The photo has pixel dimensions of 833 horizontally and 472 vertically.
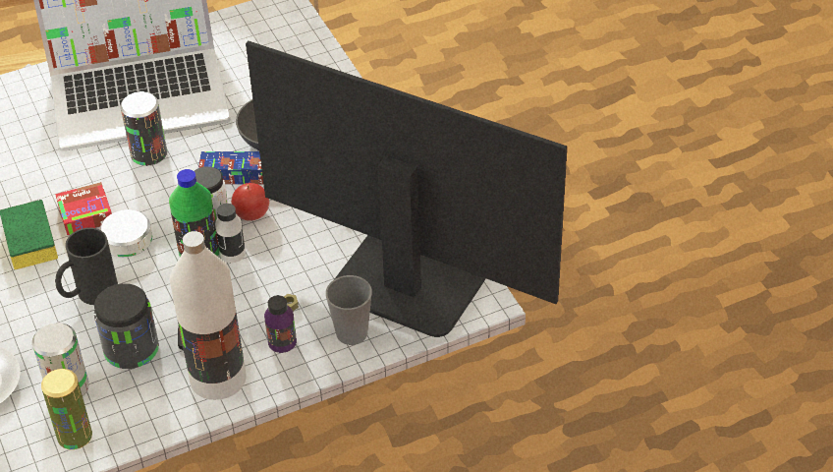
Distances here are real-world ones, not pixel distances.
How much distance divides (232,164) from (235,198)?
9.9 centimetres

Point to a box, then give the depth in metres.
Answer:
[83, 207], 2.722 metres

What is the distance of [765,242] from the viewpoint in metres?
3.708

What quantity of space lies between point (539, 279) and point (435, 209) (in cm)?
19.2

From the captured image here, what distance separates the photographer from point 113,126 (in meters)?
2.892

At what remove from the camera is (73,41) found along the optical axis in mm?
2976

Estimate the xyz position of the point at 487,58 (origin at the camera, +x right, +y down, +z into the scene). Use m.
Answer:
(0.187, -0.465, 4.195)

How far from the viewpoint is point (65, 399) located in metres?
2.316

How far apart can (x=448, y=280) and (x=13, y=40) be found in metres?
2.117

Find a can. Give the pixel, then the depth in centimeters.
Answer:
(67,408), 233.0 centimeters

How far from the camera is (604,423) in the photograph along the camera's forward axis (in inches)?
132.09

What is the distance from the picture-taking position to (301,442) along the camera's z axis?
334.1cm

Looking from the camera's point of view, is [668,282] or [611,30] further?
[611,30]

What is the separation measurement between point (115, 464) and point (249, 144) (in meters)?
0.682

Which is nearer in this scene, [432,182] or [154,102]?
[432,182]

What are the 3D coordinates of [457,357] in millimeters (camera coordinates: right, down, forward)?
(89, 265, 3490)

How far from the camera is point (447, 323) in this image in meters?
2.547

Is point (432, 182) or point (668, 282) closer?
point (432, 182)

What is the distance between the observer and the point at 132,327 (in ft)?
8.014
